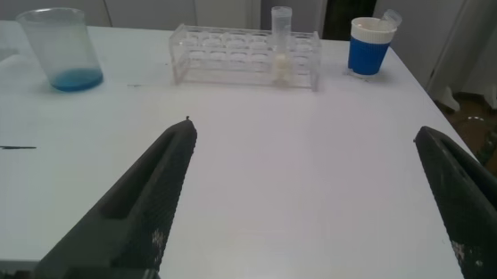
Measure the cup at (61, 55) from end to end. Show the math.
Physical span ~ 12.0 cm
Endpoints: (47, 9), (72, 91)
Span in pixels = sqrt((72 - 47)**2 + (91 - 9)**2) = 86 px
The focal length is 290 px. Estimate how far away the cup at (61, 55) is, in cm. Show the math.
Distance from the camera = focal length * physical span / span in pixels = 290 * 12.0 / 86 = 40.5 cm
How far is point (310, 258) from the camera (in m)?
0.263
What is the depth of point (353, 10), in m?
2.488
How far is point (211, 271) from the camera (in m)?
0.248
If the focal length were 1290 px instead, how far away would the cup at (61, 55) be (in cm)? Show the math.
Distance from the camera = focal length * physical span / span in pixels = 1290 * 12.0 / 86 = 180.0 cm
